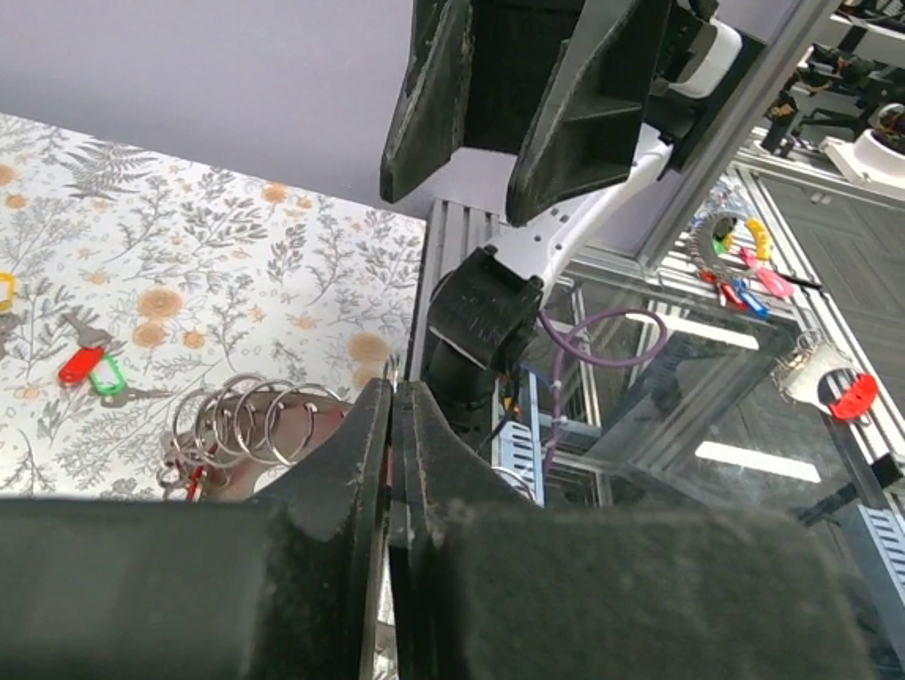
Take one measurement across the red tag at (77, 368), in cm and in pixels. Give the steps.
True span ≈ 4.0 cm
Edges: (64, 384), (95, 348)
Span in pixels = √((95 - 64)² + (384 - 348)²) = 48 px
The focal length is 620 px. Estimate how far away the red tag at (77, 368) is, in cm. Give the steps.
Distance from the camera = focal length × true span / span in pixels = 620 × 4.0 / 48 = 51.7 cm
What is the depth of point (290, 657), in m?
0.04
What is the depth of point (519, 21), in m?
0.21
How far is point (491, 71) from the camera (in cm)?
22.1
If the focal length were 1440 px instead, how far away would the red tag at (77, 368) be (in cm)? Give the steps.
Distance from the camera = focal length × true span / span in pixels = 1440 × 4.0 / 48 = 120.0 cm
